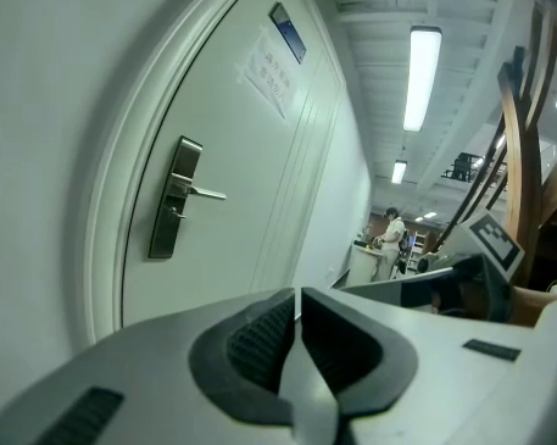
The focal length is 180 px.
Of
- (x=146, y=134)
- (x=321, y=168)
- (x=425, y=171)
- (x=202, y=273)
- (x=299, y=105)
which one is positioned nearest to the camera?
(x=146, y=134)

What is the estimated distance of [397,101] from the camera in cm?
147.1

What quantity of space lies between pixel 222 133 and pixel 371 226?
404.3 centimetres

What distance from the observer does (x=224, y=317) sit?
78mm

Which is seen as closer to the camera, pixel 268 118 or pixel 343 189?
pixel 268 118

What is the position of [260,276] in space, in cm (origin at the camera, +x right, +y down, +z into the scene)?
(-9.5, 27.6, 93.9)

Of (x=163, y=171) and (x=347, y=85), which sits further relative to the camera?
(x=347, y=85)

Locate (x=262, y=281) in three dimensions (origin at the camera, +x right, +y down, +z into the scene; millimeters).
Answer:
(-86, 312, 971)

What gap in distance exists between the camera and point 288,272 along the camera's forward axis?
1199 millimetres

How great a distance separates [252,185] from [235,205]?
0.345 ft

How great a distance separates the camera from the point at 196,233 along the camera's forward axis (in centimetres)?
56.1

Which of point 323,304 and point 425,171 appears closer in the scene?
point 323,304

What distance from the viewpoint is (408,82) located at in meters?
0.925

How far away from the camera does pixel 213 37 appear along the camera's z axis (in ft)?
1.161

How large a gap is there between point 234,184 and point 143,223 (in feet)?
1.029

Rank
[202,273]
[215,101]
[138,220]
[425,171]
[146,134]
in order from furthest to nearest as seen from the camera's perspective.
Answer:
[425,171]
[202,273]
[215,101]
[138,220]
[146,134]

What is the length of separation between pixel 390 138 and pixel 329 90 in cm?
185.9

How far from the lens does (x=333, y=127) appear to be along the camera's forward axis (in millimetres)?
1101

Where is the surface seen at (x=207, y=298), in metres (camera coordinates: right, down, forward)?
(-0.271, 0.291, 0.675)

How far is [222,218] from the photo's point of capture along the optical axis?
63.1cm

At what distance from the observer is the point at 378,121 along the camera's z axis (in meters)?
1.960

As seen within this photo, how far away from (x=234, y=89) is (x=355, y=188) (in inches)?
83.52

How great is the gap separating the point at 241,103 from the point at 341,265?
2.825 m
